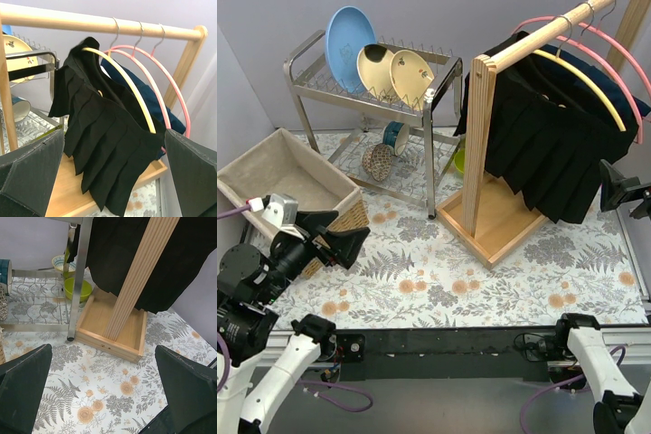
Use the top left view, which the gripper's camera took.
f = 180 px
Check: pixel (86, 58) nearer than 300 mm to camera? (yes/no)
no

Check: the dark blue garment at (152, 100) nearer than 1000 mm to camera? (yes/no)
yes

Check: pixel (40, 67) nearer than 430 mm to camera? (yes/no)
no

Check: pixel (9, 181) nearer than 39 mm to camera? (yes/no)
no

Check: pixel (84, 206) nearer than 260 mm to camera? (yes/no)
no

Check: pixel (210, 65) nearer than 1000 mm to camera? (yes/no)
yes

